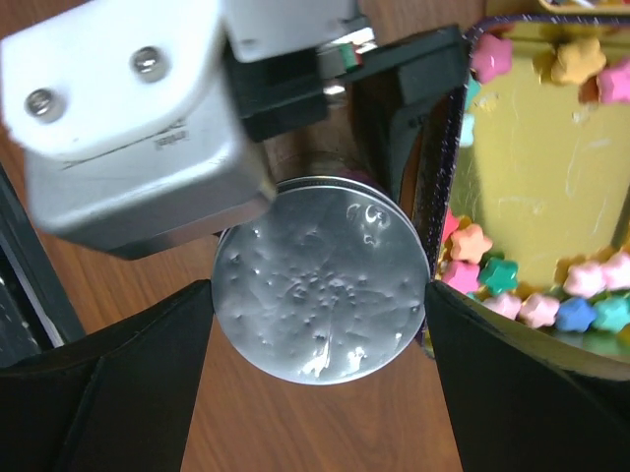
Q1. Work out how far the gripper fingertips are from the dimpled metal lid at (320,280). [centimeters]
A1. 0.4 centimeters

